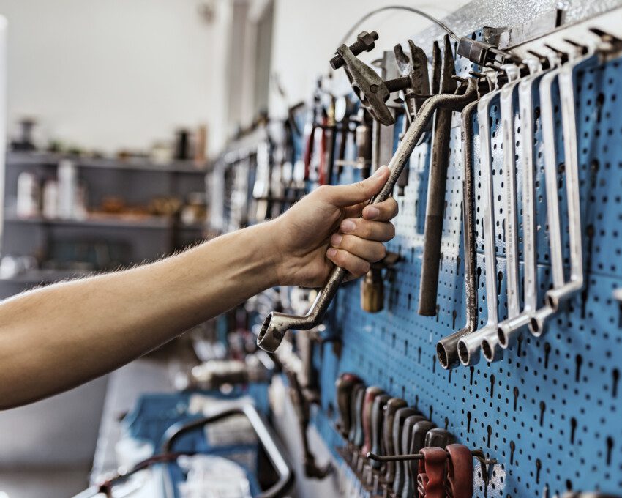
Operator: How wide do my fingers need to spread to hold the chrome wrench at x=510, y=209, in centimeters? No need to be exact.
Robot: Approx. 3 centimeters
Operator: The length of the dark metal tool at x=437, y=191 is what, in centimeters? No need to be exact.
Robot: Approx. 37 centimeters
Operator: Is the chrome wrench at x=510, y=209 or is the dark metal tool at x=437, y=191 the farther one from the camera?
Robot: The dark metal tool
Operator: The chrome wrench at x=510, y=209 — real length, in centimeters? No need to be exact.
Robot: Approx. 34 centimeters
